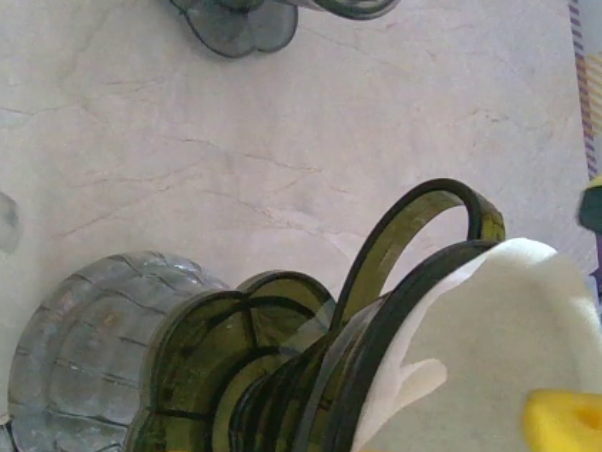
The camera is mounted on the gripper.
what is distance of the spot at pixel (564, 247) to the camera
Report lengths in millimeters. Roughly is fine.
563 mm.

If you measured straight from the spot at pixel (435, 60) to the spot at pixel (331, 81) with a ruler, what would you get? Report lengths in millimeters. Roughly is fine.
Just about 118 mm.

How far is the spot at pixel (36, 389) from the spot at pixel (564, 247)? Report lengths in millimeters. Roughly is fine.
That's roughly 515 mm.

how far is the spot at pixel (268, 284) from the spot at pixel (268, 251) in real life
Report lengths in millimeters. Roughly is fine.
approx 131 mm

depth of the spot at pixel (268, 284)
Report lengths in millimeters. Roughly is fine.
Maybe 172 mm.

